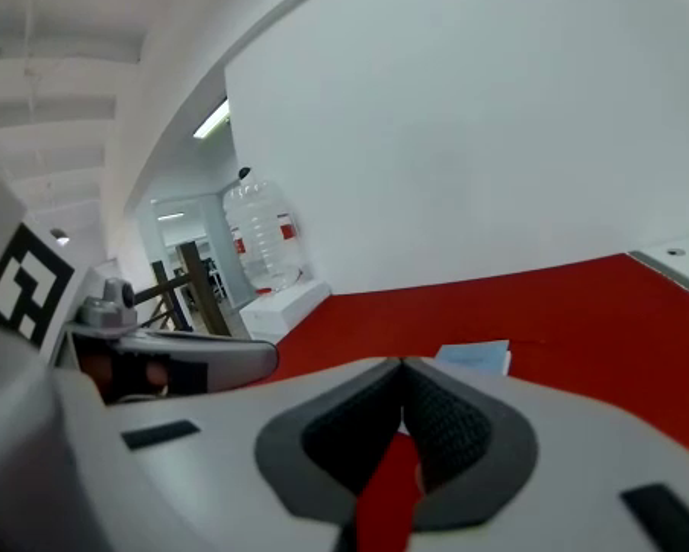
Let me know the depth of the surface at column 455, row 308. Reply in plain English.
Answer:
Maybe 605 millimeters.
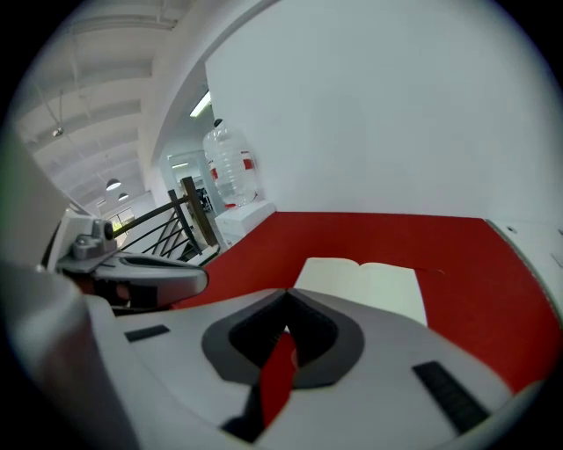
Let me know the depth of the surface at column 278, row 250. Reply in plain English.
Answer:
Maybe 484 millimeters.
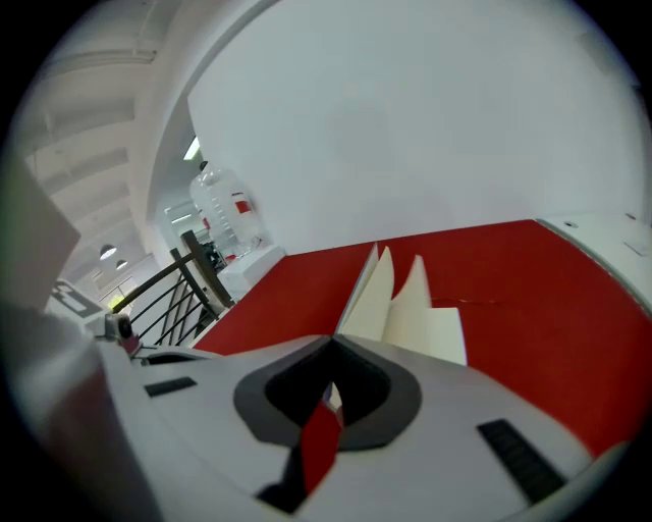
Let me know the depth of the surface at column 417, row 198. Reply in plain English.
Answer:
Maybe 486 millimeters.
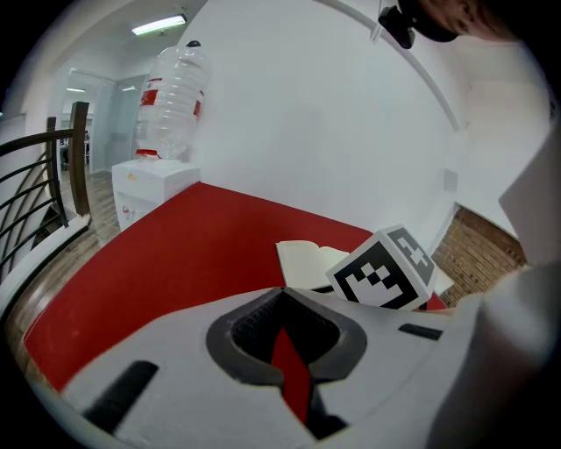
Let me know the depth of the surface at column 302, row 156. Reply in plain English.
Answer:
Maybe 616 millimeters.
